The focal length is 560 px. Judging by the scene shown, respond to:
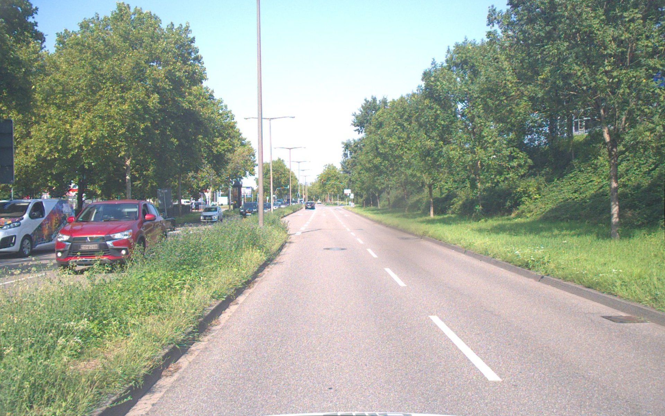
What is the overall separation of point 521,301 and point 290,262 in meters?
7.18

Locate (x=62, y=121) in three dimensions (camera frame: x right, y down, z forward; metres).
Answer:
(-18.92, -5.43, 38.38)

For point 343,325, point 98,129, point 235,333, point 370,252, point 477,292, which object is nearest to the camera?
point 235,333

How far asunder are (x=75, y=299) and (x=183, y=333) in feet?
3.60

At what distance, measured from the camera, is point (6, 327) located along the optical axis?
4460 millimetres

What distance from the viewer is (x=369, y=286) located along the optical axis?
34.6ft

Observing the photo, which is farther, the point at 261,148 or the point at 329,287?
the point at 261,148

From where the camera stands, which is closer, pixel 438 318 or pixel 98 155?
pixel 438 318

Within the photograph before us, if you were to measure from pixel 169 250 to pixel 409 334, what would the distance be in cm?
446

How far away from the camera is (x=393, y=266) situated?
47.0ft

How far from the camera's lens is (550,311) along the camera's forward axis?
8.27 meters

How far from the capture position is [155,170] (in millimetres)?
52180

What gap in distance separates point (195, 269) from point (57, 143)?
31459 millimetres

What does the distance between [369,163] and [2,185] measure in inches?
1632

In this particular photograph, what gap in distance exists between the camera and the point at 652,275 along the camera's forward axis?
892 centimetres

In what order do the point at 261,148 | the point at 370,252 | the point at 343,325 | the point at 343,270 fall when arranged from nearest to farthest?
1. the point at 343,325
2. the point at 343,270
3. the point at 370,252
4. the point at 261,148

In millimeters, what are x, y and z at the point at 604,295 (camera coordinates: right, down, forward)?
(4406, 1430, 9254)

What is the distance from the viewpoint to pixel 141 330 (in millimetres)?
5358

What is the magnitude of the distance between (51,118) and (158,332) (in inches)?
1439

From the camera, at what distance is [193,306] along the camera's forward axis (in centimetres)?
650

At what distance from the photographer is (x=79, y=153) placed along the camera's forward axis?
38.1 meters

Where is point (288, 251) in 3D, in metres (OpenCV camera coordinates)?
(-1.61, 1.47, 18.32)

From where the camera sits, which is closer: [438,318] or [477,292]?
[438,318]
